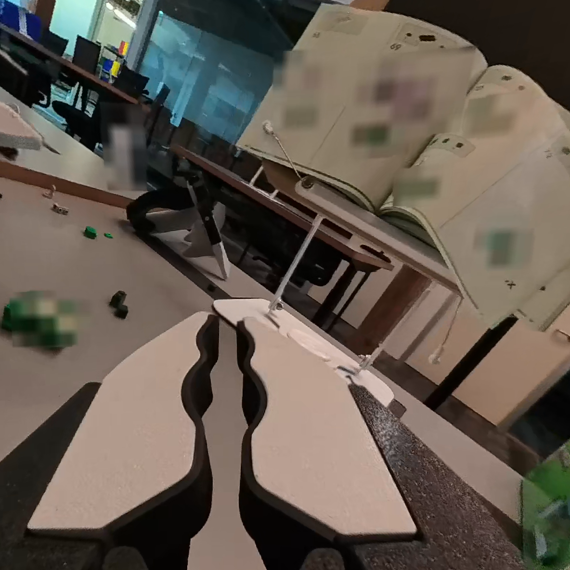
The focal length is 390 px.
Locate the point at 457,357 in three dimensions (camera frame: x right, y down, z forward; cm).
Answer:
(148.2, 68.6, 364.1)

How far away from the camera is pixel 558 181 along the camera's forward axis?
1.366 feet

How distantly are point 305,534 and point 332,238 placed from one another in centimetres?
172.5

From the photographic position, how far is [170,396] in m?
0.083

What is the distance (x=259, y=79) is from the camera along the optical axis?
15.673ft

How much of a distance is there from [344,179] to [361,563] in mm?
393

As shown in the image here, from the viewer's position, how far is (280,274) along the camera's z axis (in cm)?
272.2

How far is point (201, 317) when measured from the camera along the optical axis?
4.65 inches

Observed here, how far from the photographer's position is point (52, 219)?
43.4 centimetres

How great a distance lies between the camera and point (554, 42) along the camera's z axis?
0.449 meters

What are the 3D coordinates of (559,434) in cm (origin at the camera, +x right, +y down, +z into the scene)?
(220.3, 127.0, 339.0)

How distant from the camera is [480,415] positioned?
11.599 ft

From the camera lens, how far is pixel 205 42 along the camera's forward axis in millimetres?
5093

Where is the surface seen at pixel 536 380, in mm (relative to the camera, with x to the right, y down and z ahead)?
(1988, 821, 3403)
